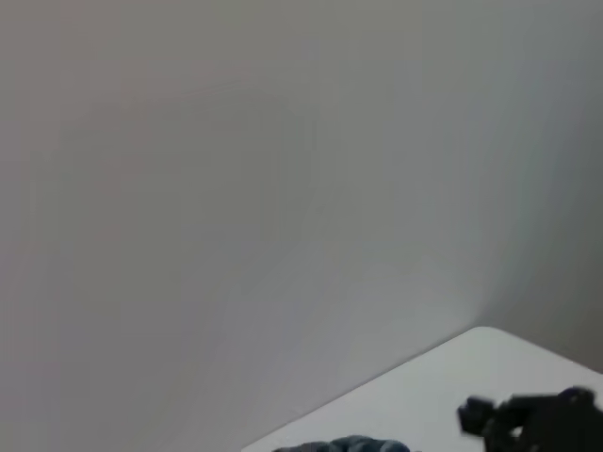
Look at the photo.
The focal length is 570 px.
Prompt: Work out whether point (598, 79) or point (242, 174) is the more distant one.
Response: Point (598, 79) is farther.

Prompt: Work out how far point (259, 242) is from the camera's viewpoint. (in m)
Response: That's 0.450 m.

Prompt: Which one's nearer, point (450, 141) or point (69, 96)?
Response: Pretty sure it's point (69, 96).

Prompt: So how far away from us is point (111, 138) in this picture? (in m)
Response: 0.345 m or so.

Prompt: How far does point (495, 126) lie from the point of view of this shot? (in m)
Response: 0.613 m.

